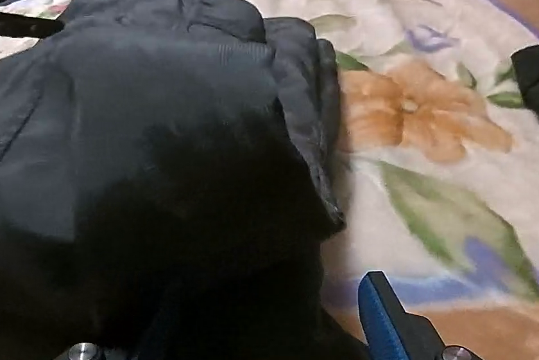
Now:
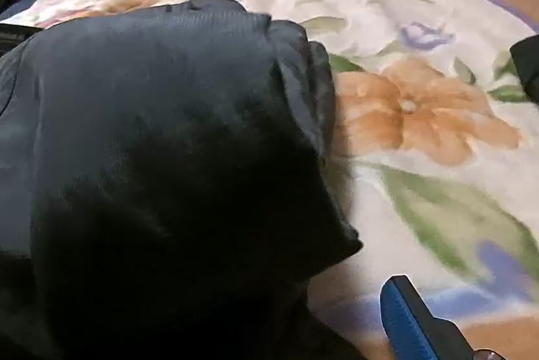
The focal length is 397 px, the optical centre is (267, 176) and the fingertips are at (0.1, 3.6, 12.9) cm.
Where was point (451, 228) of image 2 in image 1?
[440, 222]
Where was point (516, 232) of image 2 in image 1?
[501, 230]
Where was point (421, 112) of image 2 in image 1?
[422, 113]
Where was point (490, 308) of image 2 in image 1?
[470, 296]
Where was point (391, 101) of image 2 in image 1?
[393, 101]
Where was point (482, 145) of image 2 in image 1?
[476, 147]
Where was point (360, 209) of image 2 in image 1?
[358, 199]
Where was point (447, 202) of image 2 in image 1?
[439, 199]
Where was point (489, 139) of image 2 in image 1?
[484, 141]
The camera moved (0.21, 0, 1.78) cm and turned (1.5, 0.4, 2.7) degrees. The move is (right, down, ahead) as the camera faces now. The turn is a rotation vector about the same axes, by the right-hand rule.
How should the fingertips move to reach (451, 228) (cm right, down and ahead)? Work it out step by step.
Match in image 1: (440, 222)
Lens distortion: too large to triangulate
Depth ≈ 16.9 cm
Right of the camera ≈ 8.5 cm
Down from the camera ≈ 2.4 cm
From the fingertips = (right, down, depth) - fingertips = (8.5, 2.4, 16.9) - (0.1, 3.6, 12.9) = (8.4, -1.2, 4.0) cm
If I closed now, would that point be between the fingertips? no
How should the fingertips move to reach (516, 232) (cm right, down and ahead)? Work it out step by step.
Match in image 1: (501, 230)
Lens distortion: too large to triangulate
Depth ≈ 16.3 cm
Right of the camera ≈ 12.0 cm
Down from the camera ≈ 2.7 cm
From the fingertips = (right, down, depth) - fingertips = (12.0, 2.7, 16.3) - (0.1, 3.6, 12.9) = (11.9, -0.9, 3.4) cm
If I closed now, would that point be between the fingertips? no
